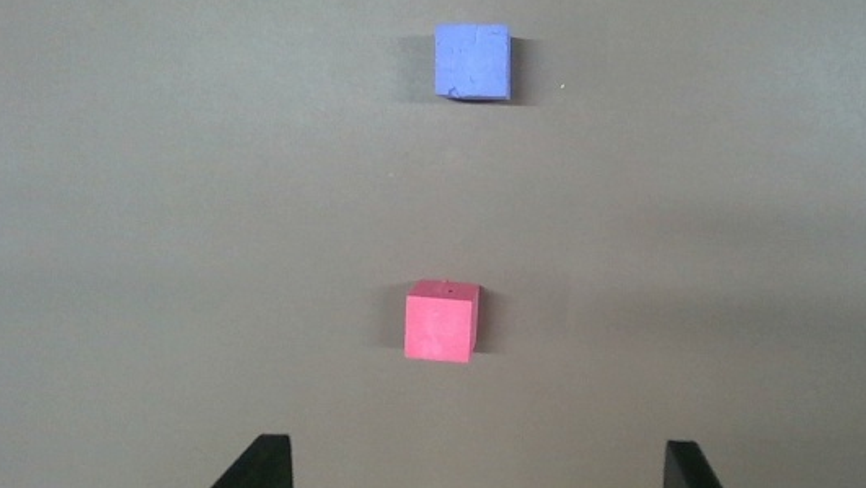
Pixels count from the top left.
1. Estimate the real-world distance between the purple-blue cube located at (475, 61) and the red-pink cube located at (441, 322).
Approximately 23.2 centimeters
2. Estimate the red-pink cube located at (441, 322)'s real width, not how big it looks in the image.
Approximately 6.7 centimeters
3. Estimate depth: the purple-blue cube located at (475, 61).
Approximately 53.4 centimeters
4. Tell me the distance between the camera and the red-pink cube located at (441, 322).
Approximately 57.4 centimeters
